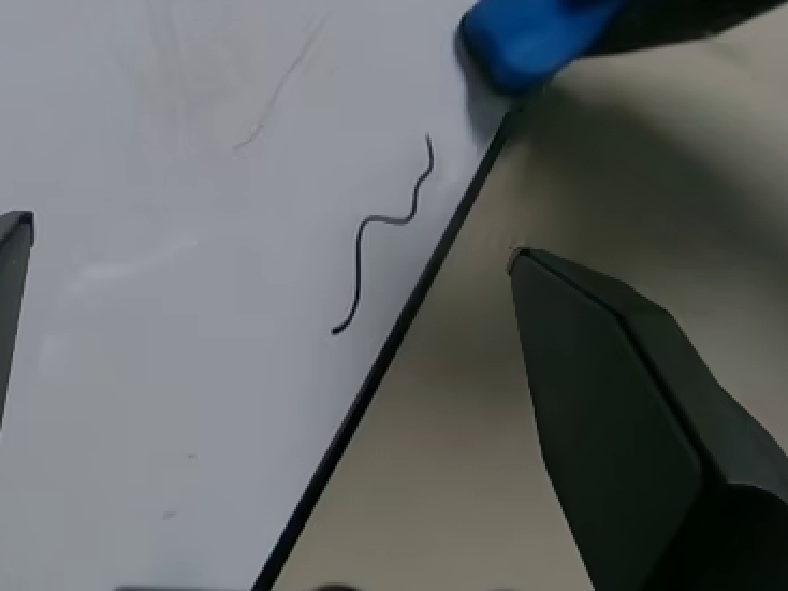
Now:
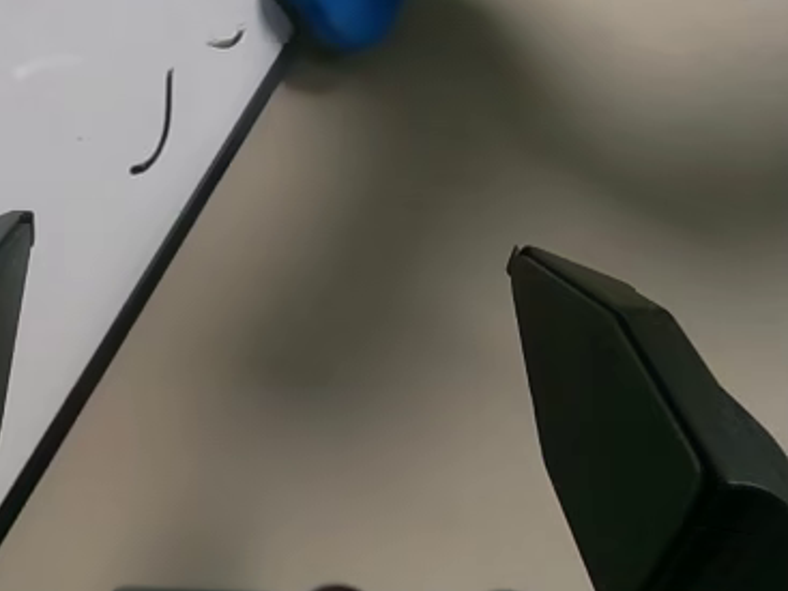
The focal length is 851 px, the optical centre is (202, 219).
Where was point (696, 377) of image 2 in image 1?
on the gripper
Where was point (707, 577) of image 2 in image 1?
on the gripper
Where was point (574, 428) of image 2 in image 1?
on the gripper
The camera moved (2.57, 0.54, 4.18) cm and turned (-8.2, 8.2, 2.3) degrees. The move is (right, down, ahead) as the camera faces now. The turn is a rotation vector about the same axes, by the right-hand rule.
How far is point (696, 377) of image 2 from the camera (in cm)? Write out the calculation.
Same point in image 1: it moves with the camera, so can't triangulate
Depth ≈ 8.9 cm
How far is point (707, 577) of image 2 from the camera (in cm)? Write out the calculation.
Same point in image 1: it moves with the camera, so can't triangulate
Depth ≈ 8.4 cm
